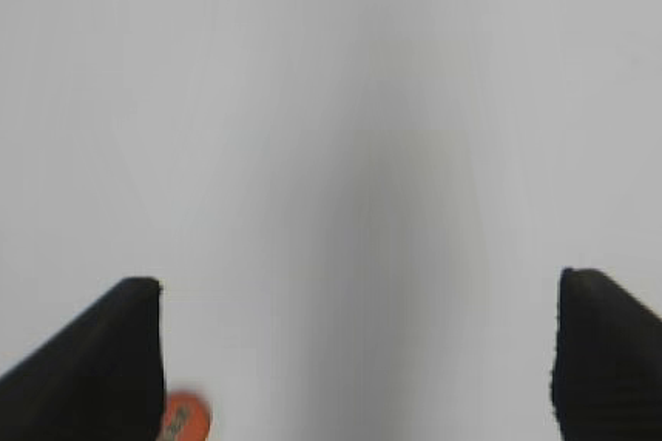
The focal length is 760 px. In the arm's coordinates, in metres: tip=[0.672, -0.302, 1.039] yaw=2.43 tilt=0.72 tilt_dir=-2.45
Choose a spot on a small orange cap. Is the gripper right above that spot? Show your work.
Small orange cap: pixel (185, 427)
Going straight down, the gripper lands at: (275, 376)
Gap right in the image: about -0.042 m
Gap up in the image: about -0.023 m
Image right, in the arm's axes = (cos(yaw), sin(yaw)) = (cos(2.43), sin(2.43)) = (-0.757, 0.653)
Image up, in the arm's axes = (-sin(yaw), cos(yaw)) = (-0.653, -0.757)
Move = gap right * image right + gap up * image up = -0.042 * (-0.757, 0.653) + (-0.023) * (-0.653, -0.757) = (0.047, -0.010) m
Target = tip + move = (0.672, -0.302) + (0.047, -0.010) = (0.719, -0.312) m
Length of the move = sqrt(0.047^2 + (-0.010)^2) = 0.048 m
Lined up (within 0.02 m)? 0.048 >= 0.02, so no
